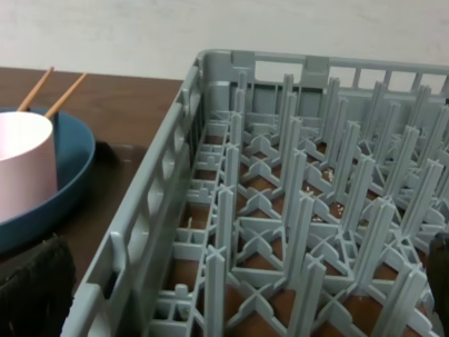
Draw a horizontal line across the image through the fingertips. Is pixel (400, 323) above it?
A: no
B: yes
A

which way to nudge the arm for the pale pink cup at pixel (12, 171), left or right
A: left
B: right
A

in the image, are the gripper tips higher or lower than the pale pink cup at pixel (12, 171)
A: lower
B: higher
A

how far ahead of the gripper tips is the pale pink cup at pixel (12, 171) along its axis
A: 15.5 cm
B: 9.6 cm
A

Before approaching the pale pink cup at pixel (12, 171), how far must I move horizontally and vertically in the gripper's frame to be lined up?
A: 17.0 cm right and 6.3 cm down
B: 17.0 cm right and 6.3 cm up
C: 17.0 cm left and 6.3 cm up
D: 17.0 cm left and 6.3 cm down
D

